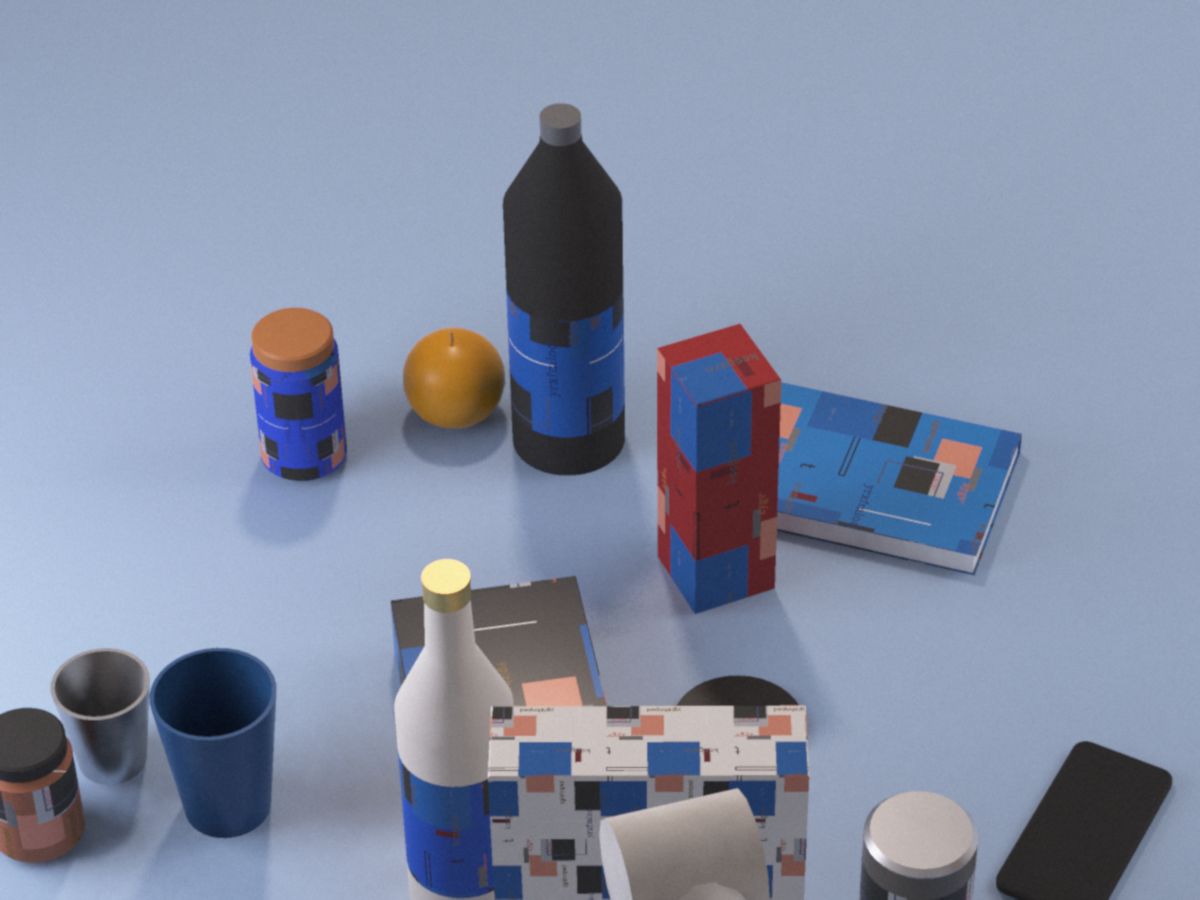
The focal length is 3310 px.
<question>Please tell me the depth of the box located at (717, 467) as seen from the camera. I need it in feet.</question>
<answer>7.7 ft</answer>
<question>The bottle located at (448, 746) and the book located at (890, 478): which is further from the camera?</question>
<answer>The book</answer>
<question>From this vantage point, how far off is pixel (764, 703), in feet?</question>
<answer>7.8 ft</answer>
<question>how far is the book located at (890, 478) from pixel (516, 162) in real life
I need it in feet.</question>
<answer>1.7 ft</answer>
<question>How far apart are pixel (496, 626) and the cup located at (104, 712) in real space, point to point, in feet?</question>
<answer>0.9 ft</answer>
<question>please estimate depth for the cup located at (104, 712)
I need it in feet.</question>
<answer>7.7 ft</answer>
<question>Estimate how far from the lens pixel (234, 727) is. I need it in feet.</question>
<answer>7.5 ft</answer>
<question>Can you tell how far pixel (375, 676) is from the camera, in feet?</question>
<answer>7.9 ft</answer>
